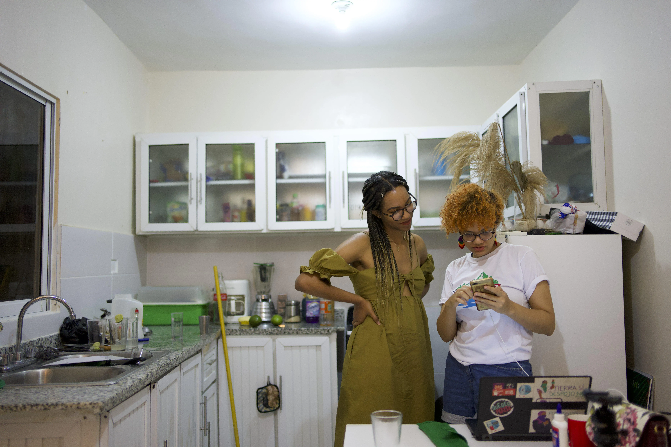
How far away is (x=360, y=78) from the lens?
3.33 meters

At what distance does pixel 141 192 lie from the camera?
298 centimetres

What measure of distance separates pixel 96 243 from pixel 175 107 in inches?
49.7

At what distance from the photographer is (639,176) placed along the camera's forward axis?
1953mm

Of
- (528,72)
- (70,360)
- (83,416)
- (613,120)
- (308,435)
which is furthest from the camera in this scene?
(528,72)

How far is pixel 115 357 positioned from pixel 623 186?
231cm

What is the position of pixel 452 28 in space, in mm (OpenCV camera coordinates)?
(700, -1175, 2756)

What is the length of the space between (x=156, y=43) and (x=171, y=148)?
0.66m

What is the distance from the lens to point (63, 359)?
71.7 inches

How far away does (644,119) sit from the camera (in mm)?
1912

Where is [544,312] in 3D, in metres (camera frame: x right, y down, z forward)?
(0.64, 0.28, 1.41)

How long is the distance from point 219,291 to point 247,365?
1.57ft

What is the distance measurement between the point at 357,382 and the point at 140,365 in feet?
2.68

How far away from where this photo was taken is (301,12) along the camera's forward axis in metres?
2.54

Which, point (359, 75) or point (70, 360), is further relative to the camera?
point (359, 75)

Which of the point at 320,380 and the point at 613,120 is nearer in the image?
the point at 613,120

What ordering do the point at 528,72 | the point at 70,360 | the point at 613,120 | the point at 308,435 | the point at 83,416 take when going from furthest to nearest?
the point at 528,72
the point at 308,435
the point at 613,120
the point at 70,360
the point at 83,416

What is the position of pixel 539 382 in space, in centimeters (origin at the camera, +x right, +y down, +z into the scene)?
(47, 36, 105)

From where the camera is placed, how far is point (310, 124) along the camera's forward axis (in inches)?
130

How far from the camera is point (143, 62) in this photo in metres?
3.20

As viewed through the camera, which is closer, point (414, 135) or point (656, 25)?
point (656, 25)

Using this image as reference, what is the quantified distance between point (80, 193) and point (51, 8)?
0.88m

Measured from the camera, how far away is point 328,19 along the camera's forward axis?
2.63 m
